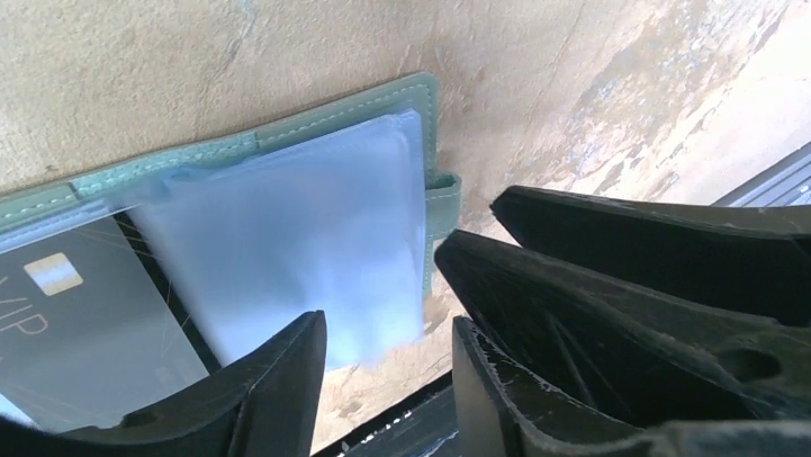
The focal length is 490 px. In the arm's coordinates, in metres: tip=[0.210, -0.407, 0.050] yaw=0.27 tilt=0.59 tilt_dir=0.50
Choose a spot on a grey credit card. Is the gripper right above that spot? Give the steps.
Grey credit card: pixel (56, 317)
Spot straight below the gripper: (347, 273)
Offset right in the picture ≈ -0.080 m
Offset up in the picture ≈ 0.016 m (as if seen from straight overhead; perspective puts the point's pixel below the landing spot)
Picture right, in the arm's axes = (cos(yaw), sin(yaw)) = (cos(0.27), sin(0.27)) = (0.964, 0.267)
Picture up, in the arm's axes = (-sin(yaw), cos(yaw)) = (-0.267, 0.964)
Move = offset right * picture right + offset up * picture up = -0.080 * (0.964, 0.267) + 0.016 * (-0.267, 0.964) = (-0.081, -0.006) m
Target = tip + move = (0.210, -0.407) + (-0.081, -0.006) = (0.129, -0.413) m
Length of the move = sqrt((-0.081)^2 + (-0.006)^2) = 0.081 m
Lined up (within 0.02 m)? 0.081 >= 0.02, so no
